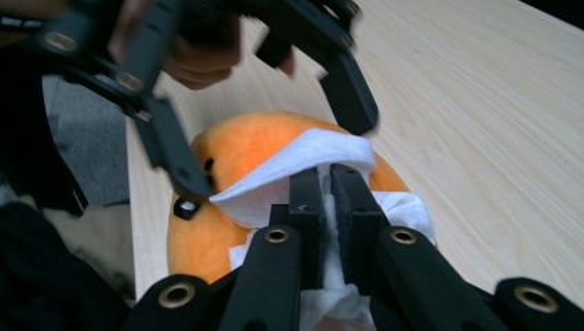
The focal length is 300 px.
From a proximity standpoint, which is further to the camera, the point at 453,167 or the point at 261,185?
the point at 453,167

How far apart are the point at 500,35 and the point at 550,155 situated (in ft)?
0.741

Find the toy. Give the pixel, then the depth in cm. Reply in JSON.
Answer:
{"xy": [241, 151], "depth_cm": 12.9}

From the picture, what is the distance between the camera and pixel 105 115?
128.7cm

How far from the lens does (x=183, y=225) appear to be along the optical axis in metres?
0.122

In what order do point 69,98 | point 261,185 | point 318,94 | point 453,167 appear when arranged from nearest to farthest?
1. point 261,185
2. point 453,167
3. point 318,94
4. point 69,98

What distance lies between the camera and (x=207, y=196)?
111mm

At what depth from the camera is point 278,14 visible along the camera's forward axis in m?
0.146

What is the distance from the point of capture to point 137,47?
11.7 centimetres

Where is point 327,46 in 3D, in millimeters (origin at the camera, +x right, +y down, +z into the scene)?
(18, -61, 151)

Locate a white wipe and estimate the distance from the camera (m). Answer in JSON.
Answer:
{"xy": [303, 166], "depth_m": 0.100}

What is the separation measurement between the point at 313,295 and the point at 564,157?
299 mm

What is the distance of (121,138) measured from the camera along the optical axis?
1.197 m

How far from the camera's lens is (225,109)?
29.5 cm

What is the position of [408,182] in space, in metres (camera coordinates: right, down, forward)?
(0.094, 0.013, 0.239)

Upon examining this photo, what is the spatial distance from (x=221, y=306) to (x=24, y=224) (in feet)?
0.993

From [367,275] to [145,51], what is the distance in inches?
4.48

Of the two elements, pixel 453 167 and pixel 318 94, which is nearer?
pixel 453 167

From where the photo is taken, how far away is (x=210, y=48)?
17.0 centimetres
